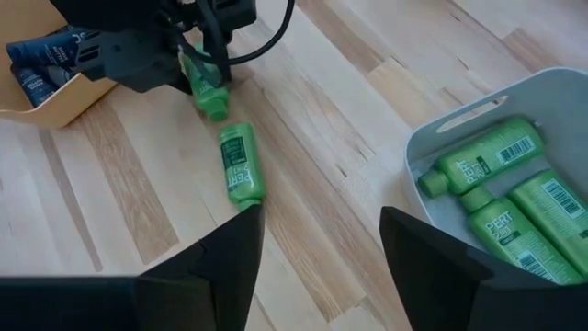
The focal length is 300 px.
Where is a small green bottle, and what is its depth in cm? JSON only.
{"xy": [245, 187], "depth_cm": 29.2}
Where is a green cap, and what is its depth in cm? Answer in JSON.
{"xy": [434, 182], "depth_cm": 26.1}
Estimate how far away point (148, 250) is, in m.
0.321
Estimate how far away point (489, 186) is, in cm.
26.5
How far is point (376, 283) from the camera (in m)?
0.270
